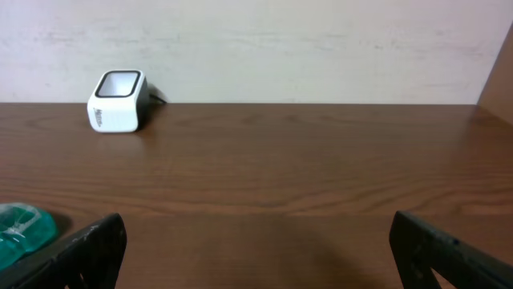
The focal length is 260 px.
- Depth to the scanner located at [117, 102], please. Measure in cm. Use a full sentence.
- In camera coordinates, the scanner located at [117, 102] has a depth of 45.7 centimeters.
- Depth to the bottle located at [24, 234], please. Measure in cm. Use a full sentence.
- In camera coordinates, the bottle located at [24, 234] has a depth of 25.0 centimeters.
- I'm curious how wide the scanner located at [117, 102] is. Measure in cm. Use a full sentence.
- To fit around the scanner located at [117, 102], the fingers should spread 11.0 centimeters.
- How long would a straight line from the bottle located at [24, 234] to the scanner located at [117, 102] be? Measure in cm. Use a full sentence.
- The distance of the bottle located at [24, 234] from the scanner located at [117, 102] is about 26.3 centimeters.
